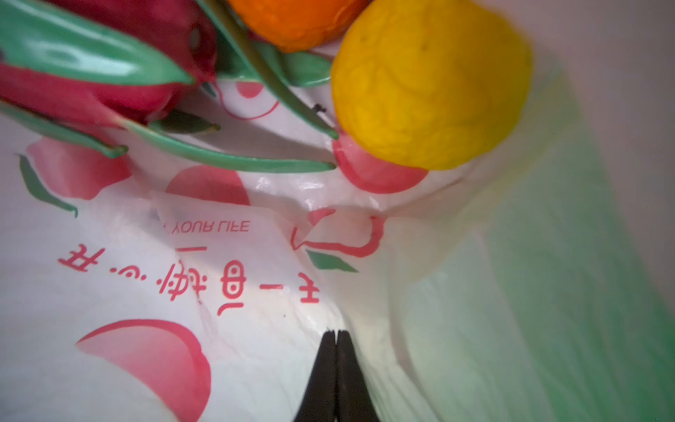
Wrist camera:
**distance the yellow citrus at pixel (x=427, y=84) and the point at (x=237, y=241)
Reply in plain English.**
distance from the yellow citrus at pixel (x=427, y=84) to the point at (x=237, y=241) is roughly 113 mm

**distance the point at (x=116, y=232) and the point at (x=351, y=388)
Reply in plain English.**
distance from the point at (x=116, y=232) to the point at (x=351, y=388) is roughly 154 mm

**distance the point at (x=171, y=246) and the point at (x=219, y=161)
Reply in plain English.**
distance from the point at (x=171, y=246) to the point at (x=219, y=161) is roughly 59 mm

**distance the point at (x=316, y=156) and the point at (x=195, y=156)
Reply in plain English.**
distance from the point at (x=316, y=156) to the point at (x=195, y=156) is roughly 58 mm

